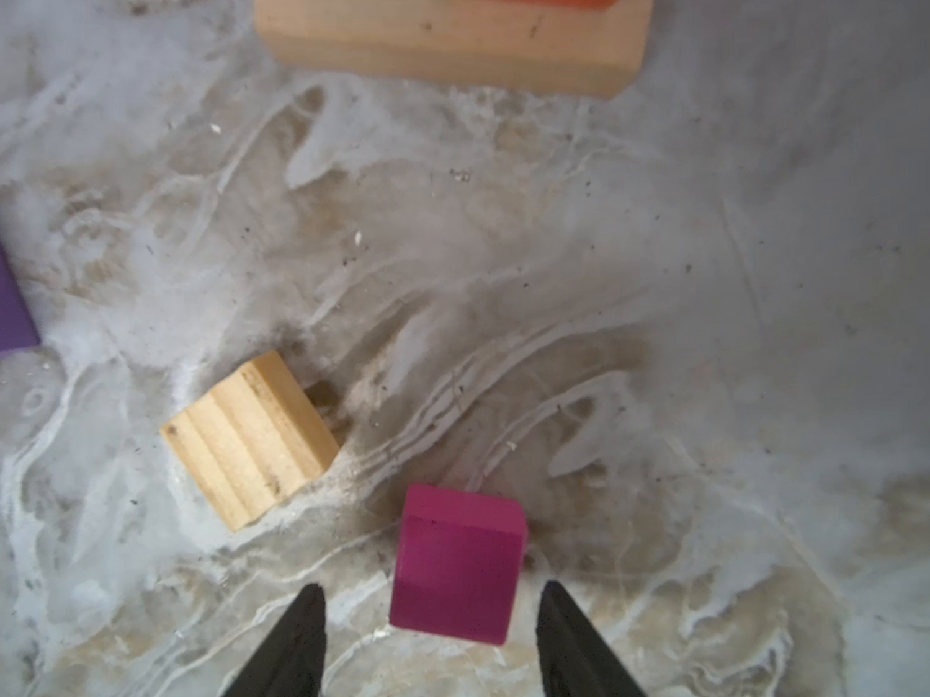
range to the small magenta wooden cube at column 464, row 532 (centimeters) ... 9.8
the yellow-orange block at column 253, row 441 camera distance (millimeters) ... 97
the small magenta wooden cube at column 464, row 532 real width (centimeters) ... 2.9
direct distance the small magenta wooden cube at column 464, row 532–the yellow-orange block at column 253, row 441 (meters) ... 0.053
